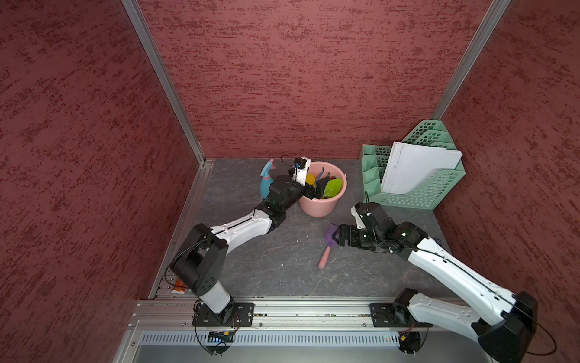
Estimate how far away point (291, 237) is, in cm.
94.1
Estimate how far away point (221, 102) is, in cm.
99.5
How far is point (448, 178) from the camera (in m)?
0.86
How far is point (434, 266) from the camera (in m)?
0.48
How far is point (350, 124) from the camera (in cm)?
108.9
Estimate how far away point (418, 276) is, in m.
0.85
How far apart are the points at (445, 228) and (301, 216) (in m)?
0.65
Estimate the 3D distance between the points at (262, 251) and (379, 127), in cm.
81.2
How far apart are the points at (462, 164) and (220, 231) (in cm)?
91.8
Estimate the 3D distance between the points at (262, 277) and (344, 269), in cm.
32.2
